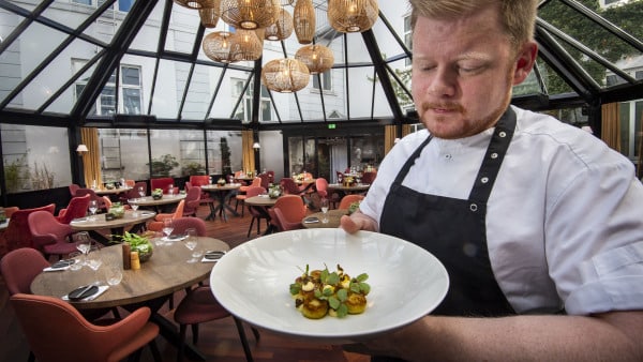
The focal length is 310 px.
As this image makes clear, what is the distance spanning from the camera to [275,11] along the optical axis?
343 cm

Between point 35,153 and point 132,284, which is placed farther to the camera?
point 35,153

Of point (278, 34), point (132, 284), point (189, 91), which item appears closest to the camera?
point (132, 284)

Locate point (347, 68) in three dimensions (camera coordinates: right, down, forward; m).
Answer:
(0.89, -3.85, 10.48)

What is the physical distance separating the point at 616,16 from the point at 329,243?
7.13m

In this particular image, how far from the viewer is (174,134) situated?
11297 millimetres

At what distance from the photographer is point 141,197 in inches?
264

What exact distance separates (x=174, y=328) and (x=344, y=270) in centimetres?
246

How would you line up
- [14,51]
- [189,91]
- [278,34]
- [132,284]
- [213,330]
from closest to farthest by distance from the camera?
[132,284], [213,330], [278,34], [14,51], [189,91]

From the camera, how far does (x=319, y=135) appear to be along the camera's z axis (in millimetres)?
13031

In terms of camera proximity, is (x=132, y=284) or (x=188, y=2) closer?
(x=132, y=284)

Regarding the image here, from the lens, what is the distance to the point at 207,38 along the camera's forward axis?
452 cm

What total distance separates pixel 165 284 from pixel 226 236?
14.7 feet

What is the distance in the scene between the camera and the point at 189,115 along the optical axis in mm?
11172

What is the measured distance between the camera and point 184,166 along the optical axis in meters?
11.6

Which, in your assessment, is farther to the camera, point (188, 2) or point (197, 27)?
point (197, 27)

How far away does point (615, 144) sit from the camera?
22.3 ft

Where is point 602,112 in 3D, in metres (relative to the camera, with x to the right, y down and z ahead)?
(6.31, -1.53, 6.91)

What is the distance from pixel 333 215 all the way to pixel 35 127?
8.62m

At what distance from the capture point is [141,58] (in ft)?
28.6

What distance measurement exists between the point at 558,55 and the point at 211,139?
11.1 metres

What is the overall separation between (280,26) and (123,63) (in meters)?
6.37

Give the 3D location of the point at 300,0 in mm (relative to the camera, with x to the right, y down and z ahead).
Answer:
(-278, -2403, 4102)
